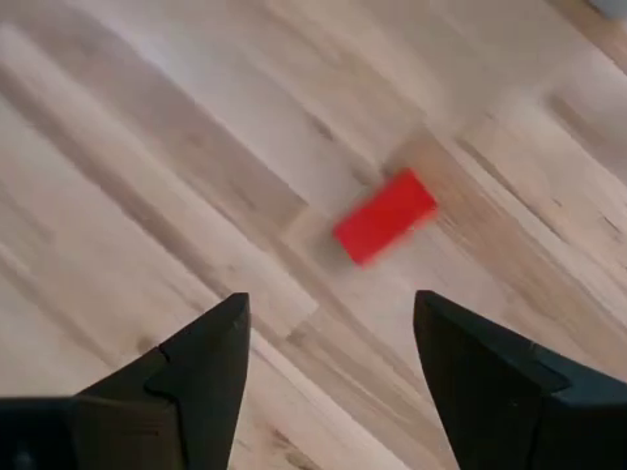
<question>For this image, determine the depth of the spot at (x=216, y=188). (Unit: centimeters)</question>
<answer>27.8</answer>
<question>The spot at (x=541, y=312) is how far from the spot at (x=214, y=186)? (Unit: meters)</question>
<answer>0.226</answer>
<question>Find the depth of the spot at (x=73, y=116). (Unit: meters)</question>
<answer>0.278</answer>
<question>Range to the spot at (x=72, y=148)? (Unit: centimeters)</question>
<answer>28.1</answer>
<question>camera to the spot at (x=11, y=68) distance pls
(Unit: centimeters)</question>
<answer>27.7</answer>
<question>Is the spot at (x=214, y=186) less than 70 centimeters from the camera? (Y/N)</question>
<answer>Y</answer>
